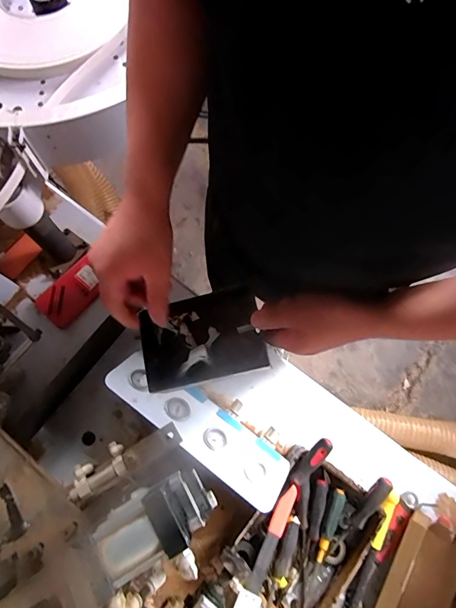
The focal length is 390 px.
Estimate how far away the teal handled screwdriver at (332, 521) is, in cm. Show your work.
Opposite edges: (341, 489), (321, 563)
Actual size parallel to the image plane ≈ 15.2 cm
Apparent size = √((341 − 321)² + (563 − 489)²) = 77 px
Distance from the camera = focal length × actual size / apparent size = 390 × 15.2 / 77 = 77.0 cm
